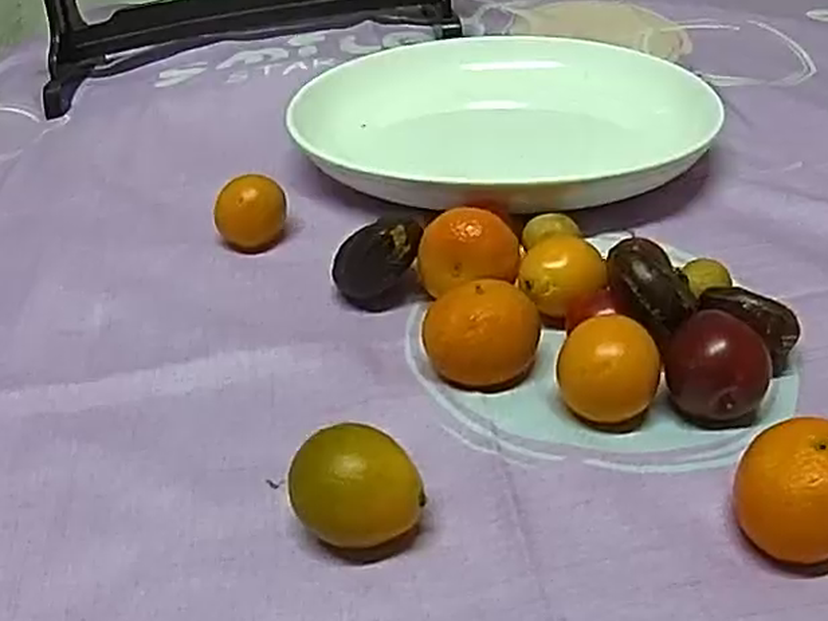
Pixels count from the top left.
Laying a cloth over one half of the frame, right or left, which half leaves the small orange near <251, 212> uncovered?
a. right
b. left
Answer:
a. right
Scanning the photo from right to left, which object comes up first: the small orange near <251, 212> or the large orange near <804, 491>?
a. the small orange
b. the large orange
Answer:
b. the large orange
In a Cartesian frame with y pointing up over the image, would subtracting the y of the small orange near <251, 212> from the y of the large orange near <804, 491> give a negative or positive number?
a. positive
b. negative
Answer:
b. negative
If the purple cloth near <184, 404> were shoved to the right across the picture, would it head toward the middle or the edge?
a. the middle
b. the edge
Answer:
a. the middle
